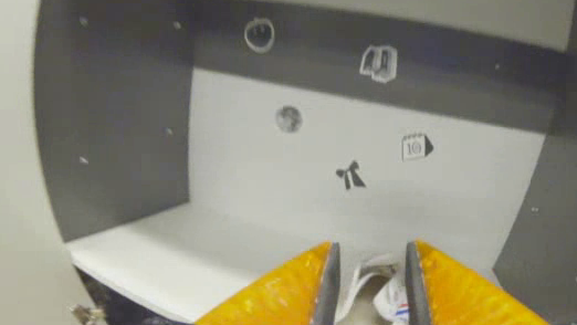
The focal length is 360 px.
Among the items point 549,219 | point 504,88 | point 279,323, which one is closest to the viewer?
point 279,323

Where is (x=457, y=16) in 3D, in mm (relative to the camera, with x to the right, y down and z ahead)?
(189, -190, 339)

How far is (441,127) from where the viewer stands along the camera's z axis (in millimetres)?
392

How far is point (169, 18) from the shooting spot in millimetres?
398

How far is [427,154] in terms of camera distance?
1.346 ft

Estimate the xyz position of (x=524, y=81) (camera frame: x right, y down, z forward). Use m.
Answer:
(0.272, -0.102, 0.335)

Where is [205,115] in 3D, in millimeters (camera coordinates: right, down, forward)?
(-123, -73, 503)

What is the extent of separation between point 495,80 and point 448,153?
0.385ft

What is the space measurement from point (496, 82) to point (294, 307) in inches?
14.79

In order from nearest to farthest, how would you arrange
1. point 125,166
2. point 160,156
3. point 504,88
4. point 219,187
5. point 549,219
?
point 549,219 → point 504,88 → point 125,166 → point 160,156 → point 219,187

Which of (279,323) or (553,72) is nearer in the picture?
(279,323)

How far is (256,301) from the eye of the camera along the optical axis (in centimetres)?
10.7

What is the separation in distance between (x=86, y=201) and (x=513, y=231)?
1.706 ft

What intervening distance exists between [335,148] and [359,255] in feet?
0.58

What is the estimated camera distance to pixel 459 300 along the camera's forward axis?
98mm

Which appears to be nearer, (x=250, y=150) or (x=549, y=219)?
(x=549, y=219)

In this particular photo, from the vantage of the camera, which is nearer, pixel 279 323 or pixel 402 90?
pixel 279 323

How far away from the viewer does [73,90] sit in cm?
29.8

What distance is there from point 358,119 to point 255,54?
0.17 meters

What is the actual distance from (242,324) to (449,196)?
1.282 ft

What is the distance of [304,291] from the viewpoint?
115 mm

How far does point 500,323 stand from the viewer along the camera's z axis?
7.9cm

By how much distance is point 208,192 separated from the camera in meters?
0.55
